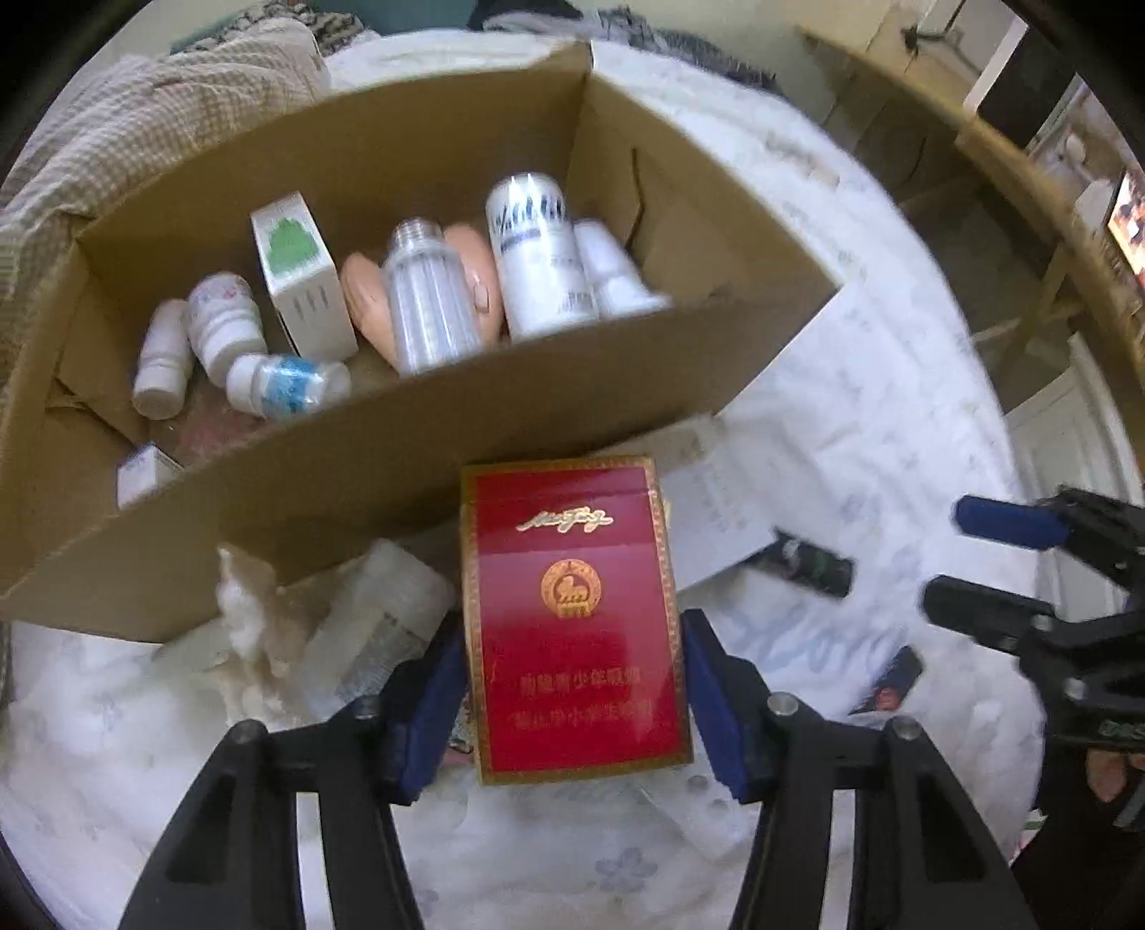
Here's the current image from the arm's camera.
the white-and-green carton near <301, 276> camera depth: 123 millimetres.
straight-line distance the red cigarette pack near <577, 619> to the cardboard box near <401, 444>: 59 millimetres.
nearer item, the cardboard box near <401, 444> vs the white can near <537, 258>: The cardboard box.
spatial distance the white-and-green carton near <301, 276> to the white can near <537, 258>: 92 millimetres.
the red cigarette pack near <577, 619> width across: 54 millimetres.
